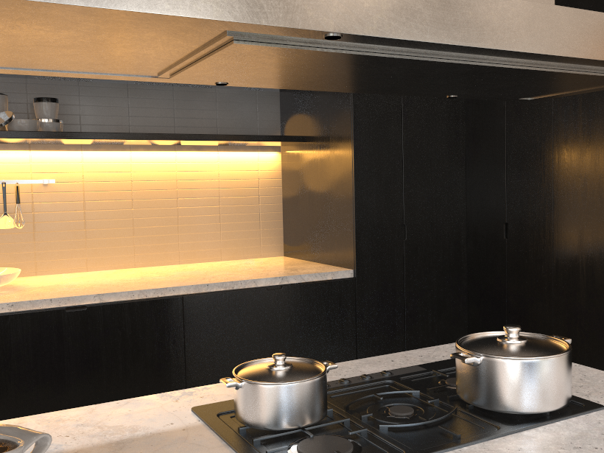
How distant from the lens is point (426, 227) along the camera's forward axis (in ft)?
13.9

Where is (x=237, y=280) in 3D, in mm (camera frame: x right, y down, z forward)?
(-364, 304, 3699)

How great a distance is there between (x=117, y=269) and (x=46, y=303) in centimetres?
110

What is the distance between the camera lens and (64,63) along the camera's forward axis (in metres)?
1.19

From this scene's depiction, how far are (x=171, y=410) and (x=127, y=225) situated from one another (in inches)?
117

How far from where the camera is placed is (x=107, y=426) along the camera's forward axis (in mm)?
1452

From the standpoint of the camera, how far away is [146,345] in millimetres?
3432

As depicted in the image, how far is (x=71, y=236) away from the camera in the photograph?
4.21 meters

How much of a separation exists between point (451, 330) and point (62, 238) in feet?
8.57

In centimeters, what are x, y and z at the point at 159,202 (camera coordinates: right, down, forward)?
(-97, -16, 446)

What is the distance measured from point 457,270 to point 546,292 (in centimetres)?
69

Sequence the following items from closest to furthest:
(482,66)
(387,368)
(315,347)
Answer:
(482,66), (387,368), (315,347)

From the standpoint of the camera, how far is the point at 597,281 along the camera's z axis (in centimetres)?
350

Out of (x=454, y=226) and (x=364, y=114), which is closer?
(x=364, y=114)

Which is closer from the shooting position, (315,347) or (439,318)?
(315,347)

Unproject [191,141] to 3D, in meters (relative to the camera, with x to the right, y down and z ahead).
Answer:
(-0.71, -0.55, 4.22)

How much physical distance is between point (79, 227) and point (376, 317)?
1985 millimetres

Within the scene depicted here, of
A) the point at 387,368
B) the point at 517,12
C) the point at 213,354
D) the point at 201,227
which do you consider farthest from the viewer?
the point at 201,227

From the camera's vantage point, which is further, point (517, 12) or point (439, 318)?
point (439, 318)

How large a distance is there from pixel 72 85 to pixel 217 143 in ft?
3.21

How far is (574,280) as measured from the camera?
143 inches

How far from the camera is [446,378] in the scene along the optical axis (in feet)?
5.65

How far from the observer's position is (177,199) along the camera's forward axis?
4509 millimetres
